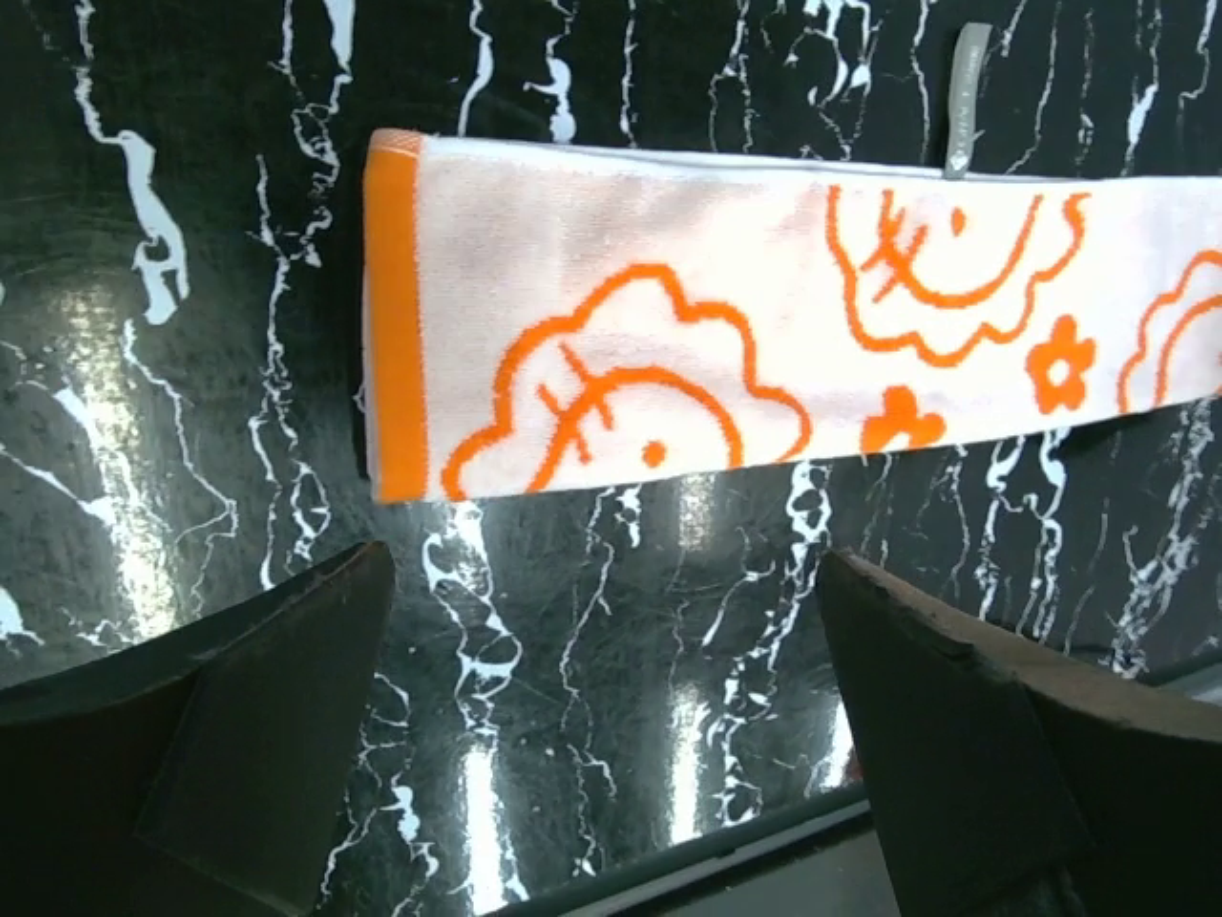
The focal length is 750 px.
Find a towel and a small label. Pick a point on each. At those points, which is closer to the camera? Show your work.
Towel: at (592, 316), depth ≈ 26.0 cm
Small label: at (974, 39), depth ≈ 30.5 cm
Comparison: 26.0 < 30.5
Closer: towel
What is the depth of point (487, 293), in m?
0.240
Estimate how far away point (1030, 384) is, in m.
0.369
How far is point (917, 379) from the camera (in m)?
0.338
